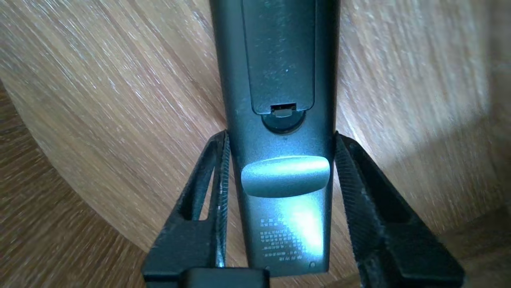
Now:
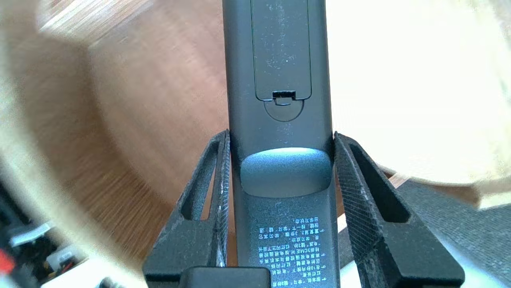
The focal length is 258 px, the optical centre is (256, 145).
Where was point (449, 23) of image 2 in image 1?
out of view
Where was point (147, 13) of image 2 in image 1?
out of view
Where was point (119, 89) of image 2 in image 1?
[36, 67]
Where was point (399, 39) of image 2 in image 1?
out of view
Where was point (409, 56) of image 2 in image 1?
out of view
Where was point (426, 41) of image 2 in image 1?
out of view
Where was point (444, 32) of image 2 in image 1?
out of view
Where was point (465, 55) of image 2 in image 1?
out of view
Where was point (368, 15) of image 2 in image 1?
out of view
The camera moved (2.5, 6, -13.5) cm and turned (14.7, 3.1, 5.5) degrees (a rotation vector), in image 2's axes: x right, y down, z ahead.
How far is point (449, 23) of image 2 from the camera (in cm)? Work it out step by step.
In image 1: out of view, so can't triangulate
Depth: about 19.3 cm
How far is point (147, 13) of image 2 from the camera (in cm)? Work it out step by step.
In image 1: out of view, so can't triangulate
Depth: about 23.1 cm
